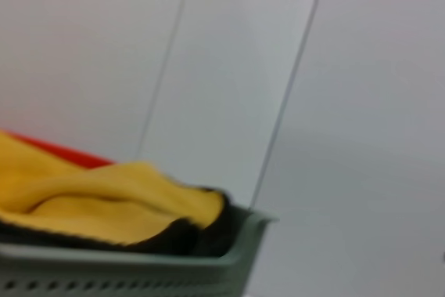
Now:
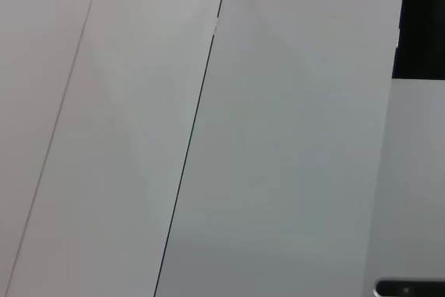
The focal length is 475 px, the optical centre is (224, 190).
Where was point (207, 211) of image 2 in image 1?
[318, 109]
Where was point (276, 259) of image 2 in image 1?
[385, 163]
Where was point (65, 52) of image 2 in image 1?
out of view
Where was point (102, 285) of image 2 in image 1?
[214, 167]
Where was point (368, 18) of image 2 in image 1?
out of view
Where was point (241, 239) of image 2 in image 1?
[350, 139]
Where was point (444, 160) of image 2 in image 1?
out of view
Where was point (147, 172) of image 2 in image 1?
[263, 61]
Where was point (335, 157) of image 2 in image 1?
out of view
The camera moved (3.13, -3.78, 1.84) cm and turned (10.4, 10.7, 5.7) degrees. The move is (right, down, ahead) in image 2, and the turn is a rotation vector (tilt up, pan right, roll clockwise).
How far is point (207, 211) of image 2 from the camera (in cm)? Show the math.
In image 1: (318, 109)
Lens distortion: small
Corrected for the turn = (318, 109) rotated by (-10.4, -10.7, -5.7) degrees = (223, 192)
Parallax in y = 192 - 211 = -19 px
Pixels from centre = 192 - 190 = 2 px
Depth = (focal length * move down - pixels from centre * move ahead) / parallax = (475 * (-3.78) - 2 * 1.84) / (-19) = (-1795.5 - 3.68) / (-19) = -1799.18 / (-19) = 94.7 cm
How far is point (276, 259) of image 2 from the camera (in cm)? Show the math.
In image 1: (385, 163)
Lens distortion: small
Corrected for the turn = (385, 163) rotated by (-10.4, -10.7, -5.7) degrees = (292, 238)
Parallax in y = 238 - 259 = -21 px
Pixels from centre = 238 - 190 = 48 px
Depth = (focal length * move down - pixels from centre * move ahead) / parallax = (475 * (-3.78) - 48 * 1.84) / (-21) = (-1795.5 - 88.32) / (-21) = -1883.82 / (-21) = 89.7 cm
